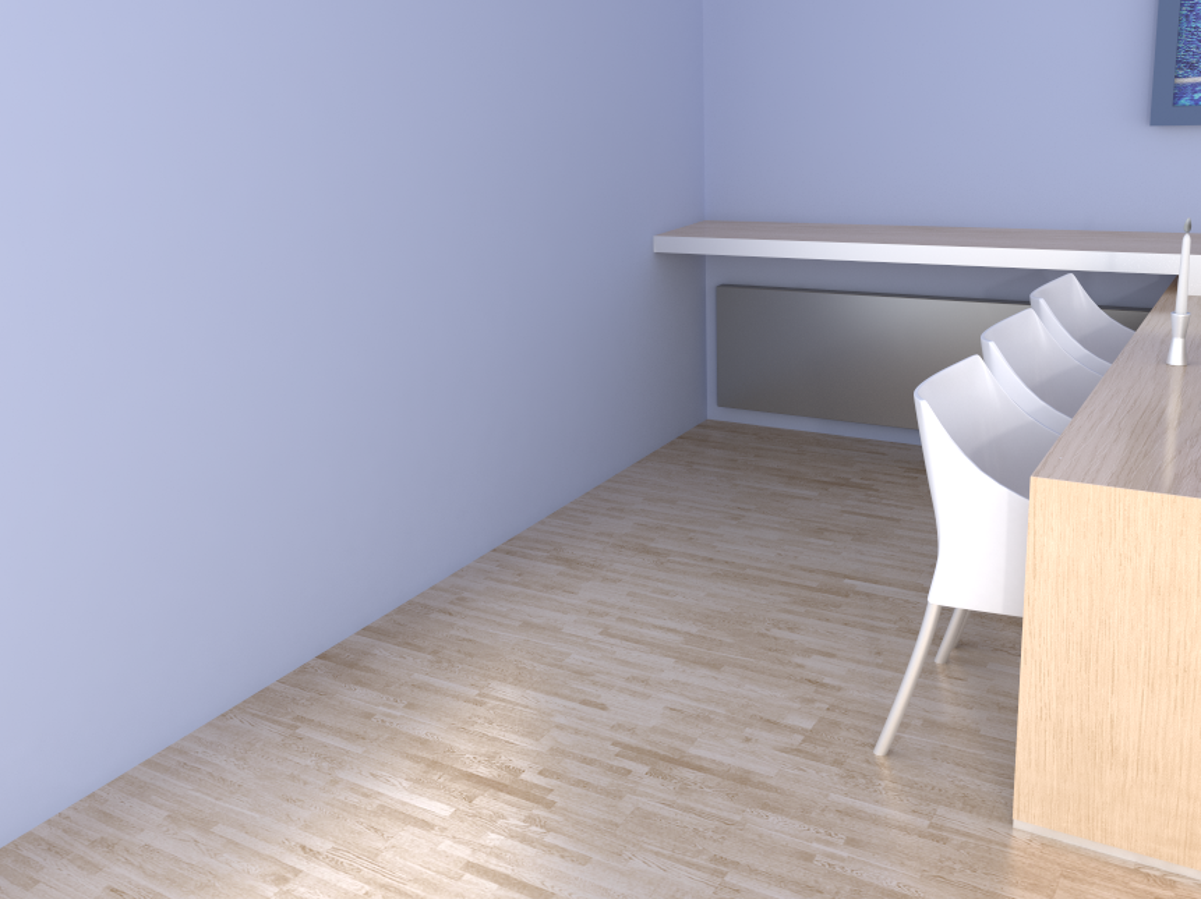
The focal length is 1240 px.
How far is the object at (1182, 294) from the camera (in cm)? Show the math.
Edges: (1190, 221), (1176, 366)
True size ~ 34.0 cm
Size in pixels = sqrt((1190 - 1176)**2 + (366 - 221)**2) = 146 px
Depth = focal length * true size / size in pixels = 1240 * 34.0 / 146 = 288.8 cm
